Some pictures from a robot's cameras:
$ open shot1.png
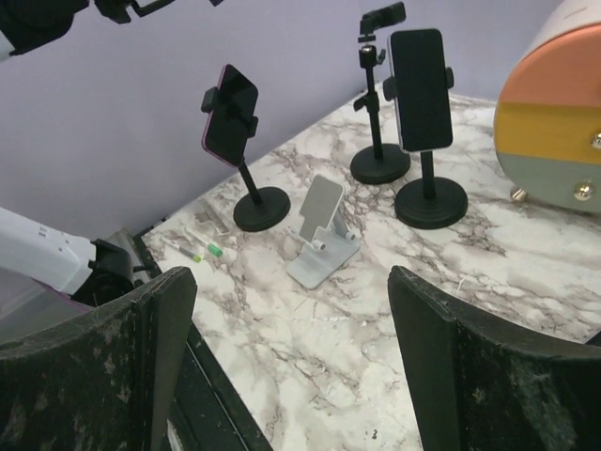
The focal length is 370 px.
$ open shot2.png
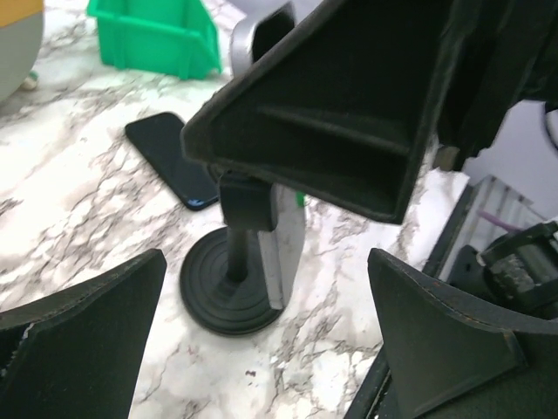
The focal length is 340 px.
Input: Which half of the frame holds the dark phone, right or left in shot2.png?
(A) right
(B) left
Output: (B) left
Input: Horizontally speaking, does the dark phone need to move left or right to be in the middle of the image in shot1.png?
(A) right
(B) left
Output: (B) left
